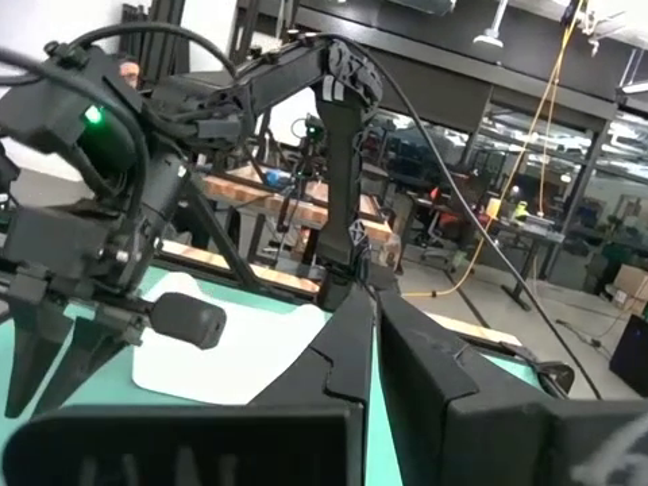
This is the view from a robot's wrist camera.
- more distant: the spot at pixel (448, 226) or the spot at pixel (628, 392): the spot at pixel (448, 226)
- camera range to the spot at pixel (301, 182): 6 feet
- distance from camera to the spot at pixel (602, 192): 14 feet
- d(the spot at pixel (431, 226), the spot at pixel (625, 26)): 8 feet
- camera depth of the spot at pixel (431, 226): 14 feet
- closest to lens, the spot at pixel (181, 182) or the spot at pixel (625, 26): the spot at pixel (181, 182)
- distance the spot at pixel (181, 182) to the spot at pixel (448, 226): 14 feet
